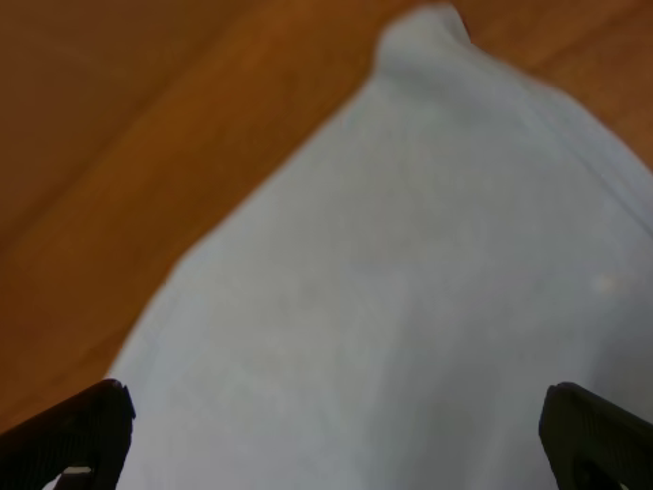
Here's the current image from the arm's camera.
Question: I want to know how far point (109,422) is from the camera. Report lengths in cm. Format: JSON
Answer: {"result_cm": 8.8}

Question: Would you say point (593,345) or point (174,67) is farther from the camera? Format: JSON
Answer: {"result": "point (174,67)"}

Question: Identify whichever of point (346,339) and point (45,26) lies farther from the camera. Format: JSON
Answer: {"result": "point (45,26)"}

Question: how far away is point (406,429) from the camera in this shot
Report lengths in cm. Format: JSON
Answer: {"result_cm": 19.2}

